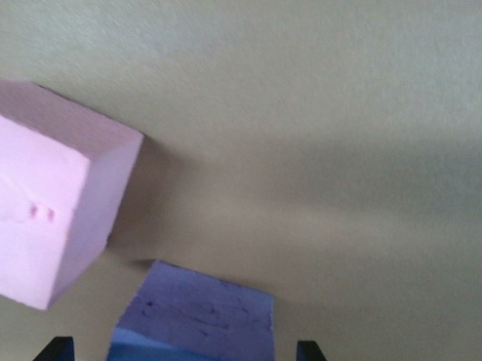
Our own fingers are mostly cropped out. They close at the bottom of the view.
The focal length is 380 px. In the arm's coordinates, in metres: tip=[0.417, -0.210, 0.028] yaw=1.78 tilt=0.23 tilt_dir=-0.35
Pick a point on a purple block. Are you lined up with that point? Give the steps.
Purple block: pixel (17, 171)
Where the gripper would land: (186, 359)
Offset right in the picture ≈ -0.048 m
Offset up in the picture ≈ 0.087 m
Picture right, in the arm's axes = (cos(yaw), sin(yaw)) = (cos(1.78), sin(1.78)) = (-0.208, 0.978)
Picture up, in the arm's axes = (-sin(yaw), cos(yaw)) = (-0.978, -0.208)
Move = offset right * picture right + offset up * picture up = -0.048 * (-0.208, 0.978) + 0.087 * (-0.978, -0.208) = (-0.075, -0.065) m
Target = tip + move = (0.417, -0.210) + (-0.075, -0.065) = (0.342, -0.275) m
Distance to move = sqrt((-0.075)^2 + (-0.065)^2) = 0.099 m
Lined up (within 0.02 m)? 0.099 >= 0.02, so no
